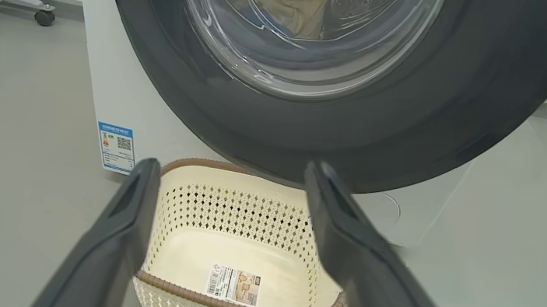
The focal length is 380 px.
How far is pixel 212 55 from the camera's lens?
1.619 feet

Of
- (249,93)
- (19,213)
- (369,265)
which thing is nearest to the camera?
(369,265)

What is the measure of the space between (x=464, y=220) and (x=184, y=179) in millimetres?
571

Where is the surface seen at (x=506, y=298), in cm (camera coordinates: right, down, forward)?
(38.1, 23.7, 68.6)

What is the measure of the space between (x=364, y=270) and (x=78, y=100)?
99.6 cm

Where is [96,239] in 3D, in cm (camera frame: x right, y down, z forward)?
(-3.7, 1.8, 7.8)

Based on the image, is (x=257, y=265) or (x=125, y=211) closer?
(x=125, y=211)

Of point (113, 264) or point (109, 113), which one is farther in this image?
point (109, 113)

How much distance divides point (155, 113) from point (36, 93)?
52.6cm

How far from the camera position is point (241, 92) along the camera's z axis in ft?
1.612

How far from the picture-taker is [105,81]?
0.573 m

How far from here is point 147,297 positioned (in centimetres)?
45.5

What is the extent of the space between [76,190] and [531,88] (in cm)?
70.0

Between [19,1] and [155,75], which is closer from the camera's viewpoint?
[155,75]

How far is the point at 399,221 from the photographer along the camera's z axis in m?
0.657

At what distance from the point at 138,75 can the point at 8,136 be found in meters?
0.437

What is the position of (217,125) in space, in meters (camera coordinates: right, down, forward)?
(-0.074, -0.036, 0.498)

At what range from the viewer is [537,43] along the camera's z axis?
0.866 feet

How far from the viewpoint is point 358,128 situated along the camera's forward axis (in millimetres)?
386

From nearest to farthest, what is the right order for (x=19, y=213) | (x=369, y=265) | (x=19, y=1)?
1. (x=369, y=265)
2. (x=19, y=213)
3. (x=19, y=1)

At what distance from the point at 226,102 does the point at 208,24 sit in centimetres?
10.8

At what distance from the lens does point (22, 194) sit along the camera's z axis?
66.0cm

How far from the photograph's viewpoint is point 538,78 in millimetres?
270
